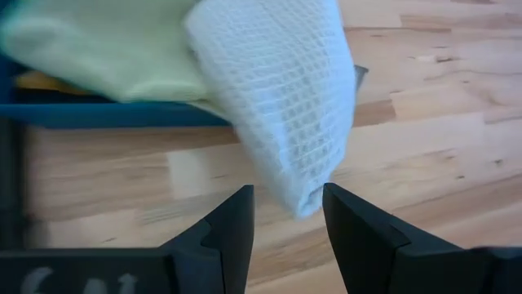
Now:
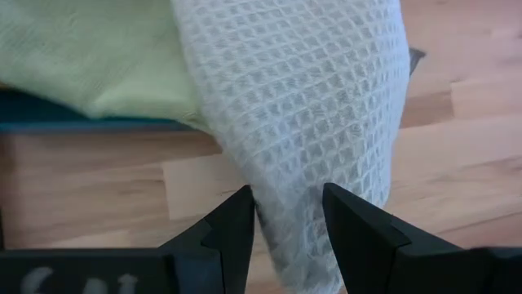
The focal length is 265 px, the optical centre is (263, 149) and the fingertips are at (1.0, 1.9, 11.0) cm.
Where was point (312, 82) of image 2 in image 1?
[293, 80]
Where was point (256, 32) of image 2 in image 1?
[248, 43]
